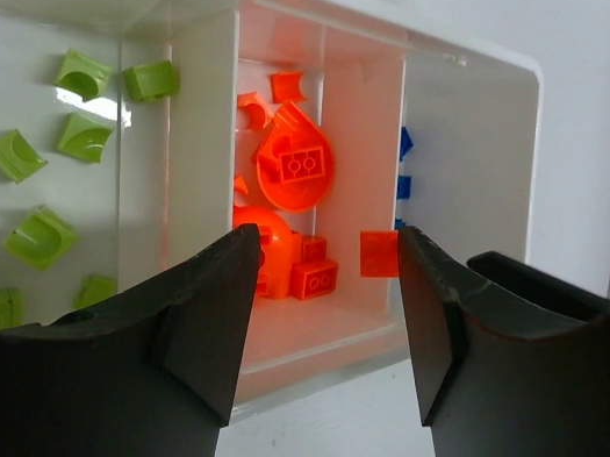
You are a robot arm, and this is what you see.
### With equal real widths, which would appear wider in the image: the orange brick @ <315, 277> or the orange lego @ <379, 258>?
the orange lego

### Switching sharp focus from the orange brick @ <315, 277> to the orange lego @ <379, 258>, should the focus distance move farther or nearer?
nearer

